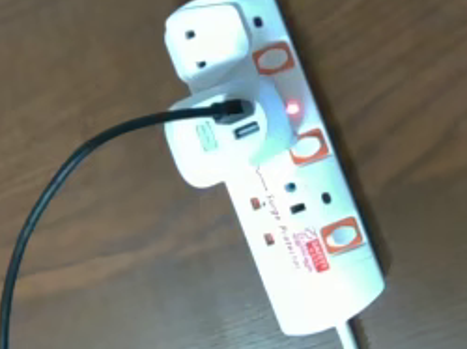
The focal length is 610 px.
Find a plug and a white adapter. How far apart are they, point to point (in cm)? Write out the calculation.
Plug: at (225, 142), depth ≈ 32.8 cm
White adapter: at (262, 152), depth ≈ 32.6 cm
Offset in the image plane ≈ 2.1 cm
Depth offset = 32.8 - 32.6 = 0.2 cm
Straight-line distance = √(offset in the image plane² + depth offset²) = √(2.1² + 0.2²) = 2.1 cm
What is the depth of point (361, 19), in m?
0.36
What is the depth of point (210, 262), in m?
0.40
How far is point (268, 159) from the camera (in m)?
0.35
